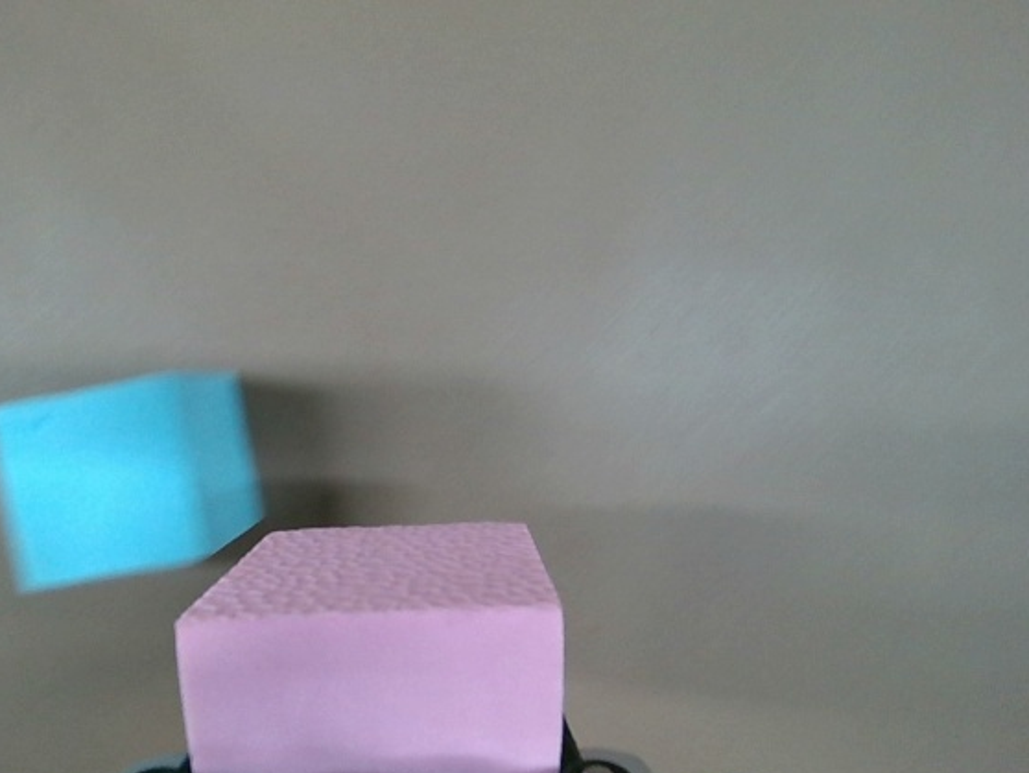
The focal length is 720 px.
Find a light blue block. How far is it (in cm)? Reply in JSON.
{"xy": [126, 478], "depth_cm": 21.7}
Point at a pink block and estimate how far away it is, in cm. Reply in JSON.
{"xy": [371, 672], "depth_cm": 11.1}
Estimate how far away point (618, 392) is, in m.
0.268
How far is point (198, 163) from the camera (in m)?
0.271
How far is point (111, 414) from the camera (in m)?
0.216
